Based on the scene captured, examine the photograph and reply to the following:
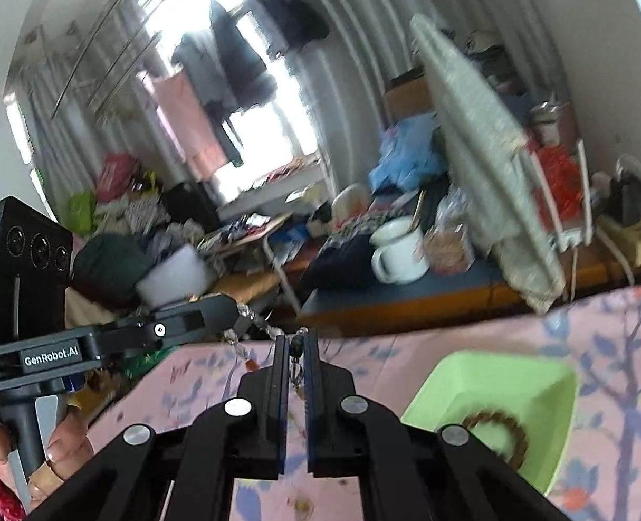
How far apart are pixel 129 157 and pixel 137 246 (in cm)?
99.3

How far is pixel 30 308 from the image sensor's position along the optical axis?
11.9 cm

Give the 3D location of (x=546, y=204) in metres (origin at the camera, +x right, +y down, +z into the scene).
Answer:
(0.333, -0.081, 0.387)

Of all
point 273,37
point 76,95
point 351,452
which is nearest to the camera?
point 351,452

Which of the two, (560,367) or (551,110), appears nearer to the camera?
(560,367)

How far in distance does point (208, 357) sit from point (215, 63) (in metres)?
1.43

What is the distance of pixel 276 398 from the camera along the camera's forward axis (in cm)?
8.3

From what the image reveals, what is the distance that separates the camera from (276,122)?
199.7 centimetres

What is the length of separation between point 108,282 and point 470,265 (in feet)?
5.78

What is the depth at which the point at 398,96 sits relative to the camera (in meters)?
1.29

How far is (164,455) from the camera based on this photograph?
61 millimetres

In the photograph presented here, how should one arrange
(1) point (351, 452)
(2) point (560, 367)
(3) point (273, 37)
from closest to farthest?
(1) point (351, 452)
(2) point (560, 367)
(3) point (273, 37)

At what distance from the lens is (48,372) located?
86 mm

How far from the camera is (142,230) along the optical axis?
218.7cm

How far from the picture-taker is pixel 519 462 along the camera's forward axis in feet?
0.74

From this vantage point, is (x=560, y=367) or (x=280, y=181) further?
(x=280, y=181)

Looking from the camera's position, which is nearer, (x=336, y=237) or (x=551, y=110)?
(x=551, y=110)

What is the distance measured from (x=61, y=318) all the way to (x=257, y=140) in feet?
6.97

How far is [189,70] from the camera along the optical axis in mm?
1315

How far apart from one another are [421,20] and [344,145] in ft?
4.31

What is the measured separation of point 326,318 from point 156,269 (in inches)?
58.50

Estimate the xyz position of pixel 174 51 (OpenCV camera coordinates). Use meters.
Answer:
(-0.731, -1.085, 1.292)

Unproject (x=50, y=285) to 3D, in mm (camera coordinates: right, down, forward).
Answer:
(-161, 15, 145)
